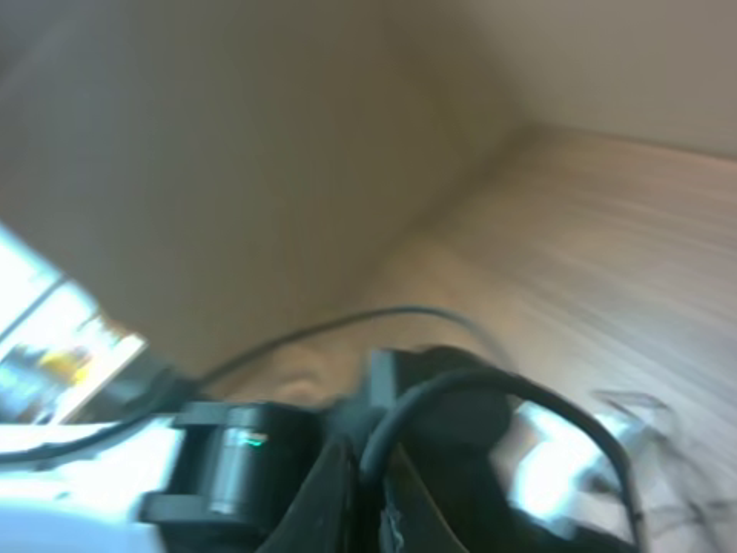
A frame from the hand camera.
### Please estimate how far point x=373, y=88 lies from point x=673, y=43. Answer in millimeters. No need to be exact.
Roughly 434 mm.

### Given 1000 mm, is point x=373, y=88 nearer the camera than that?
Yep.

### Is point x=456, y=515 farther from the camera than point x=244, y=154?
Nope.

